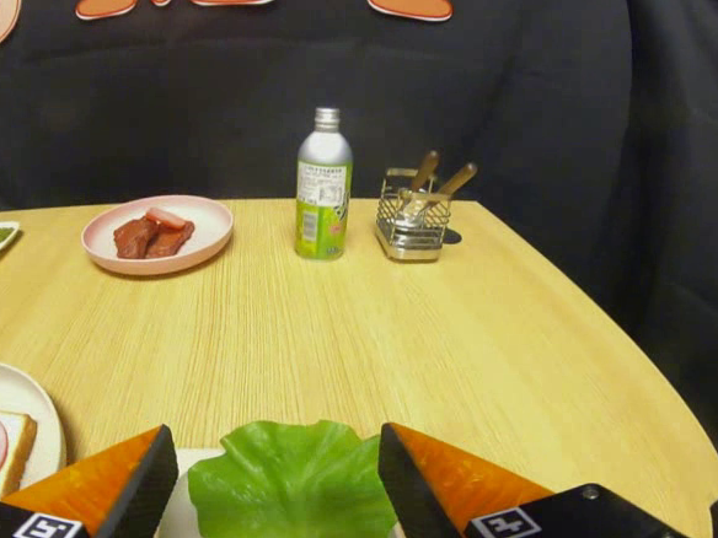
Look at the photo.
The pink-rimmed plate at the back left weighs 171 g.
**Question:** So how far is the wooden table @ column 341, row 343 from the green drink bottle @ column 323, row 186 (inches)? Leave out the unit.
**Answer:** 7.8

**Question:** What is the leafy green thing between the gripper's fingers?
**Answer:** A lettuce leaf

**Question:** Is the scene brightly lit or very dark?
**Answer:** Brightly lit

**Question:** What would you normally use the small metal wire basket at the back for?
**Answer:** It is used to hold small items such as utensils.

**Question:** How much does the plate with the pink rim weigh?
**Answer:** 171 g

